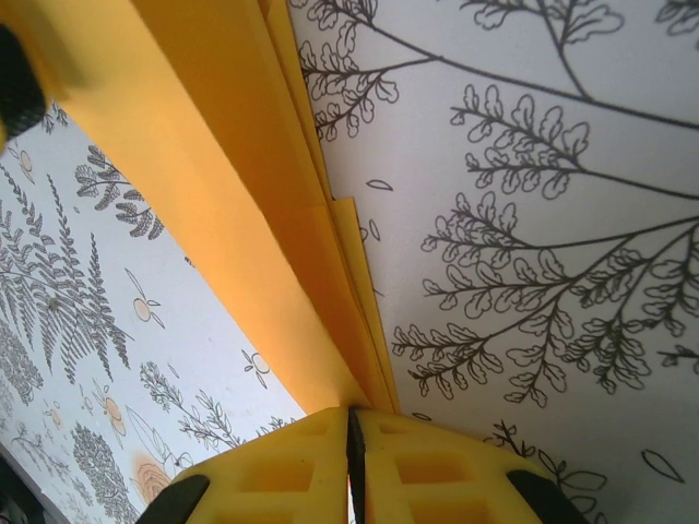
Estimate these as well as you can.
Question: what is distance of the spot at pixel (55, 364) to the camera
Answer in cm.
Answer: 19.8cm.

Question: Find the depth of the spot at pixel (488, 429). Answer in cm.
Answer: 7.4cm.

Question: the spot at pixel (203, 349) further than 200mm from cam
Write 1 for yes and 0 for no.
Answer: 0

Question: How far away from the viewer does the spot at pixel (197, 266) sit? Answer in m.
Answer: 0.104m.

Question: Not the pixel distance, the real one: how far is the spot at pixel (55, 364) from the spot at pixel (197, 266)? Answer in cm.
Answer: 14.6cm.

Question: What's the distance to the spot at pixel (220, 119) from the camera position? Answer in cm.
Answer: 7.2cm.

